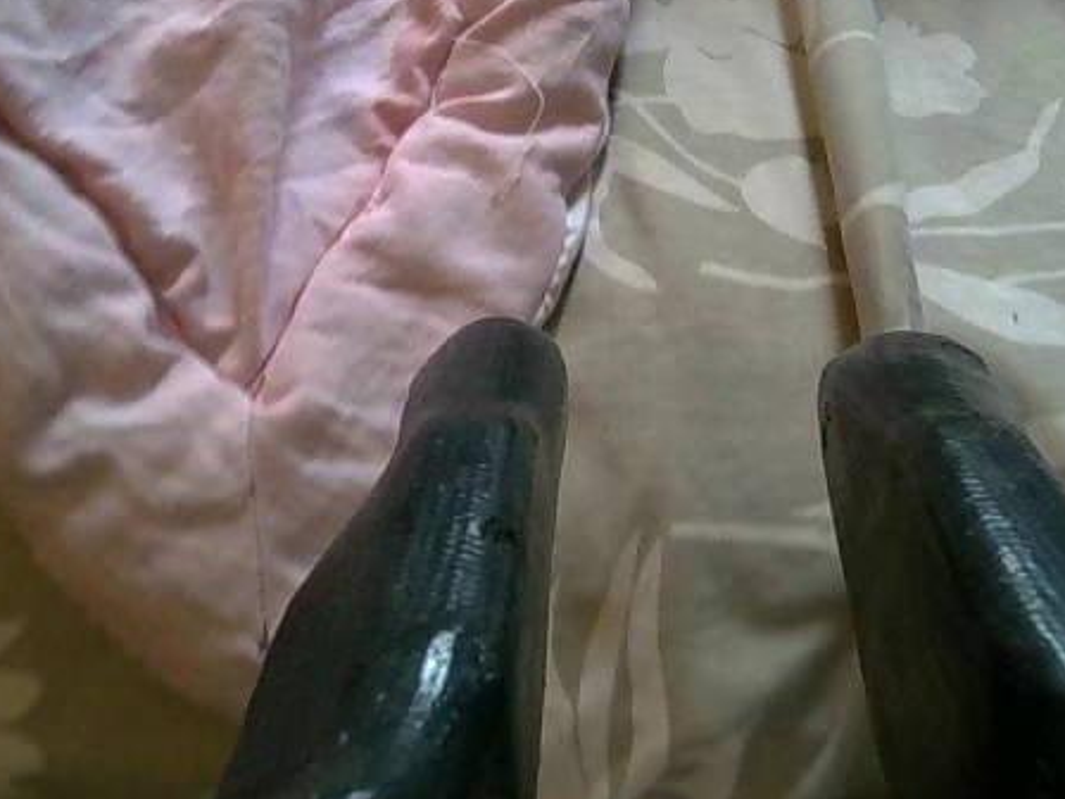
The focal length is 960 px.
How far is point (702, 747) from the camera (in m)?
0.219
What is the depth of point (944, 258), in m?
0.257
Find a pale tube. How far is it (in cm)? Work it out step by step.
Pixel: (837, 41)
Edge pixels: (806, 58), (878, 47)
Apparent size = sqrt((878 - 806)**2 + (58 - 47)**2) = 73 px
Actual size ~ 2.0 cm
Distance = focal length * actual size / apparent size = 960 * 2.0 / 73 = 26.3 cm
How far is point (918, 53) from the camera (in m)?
0.295
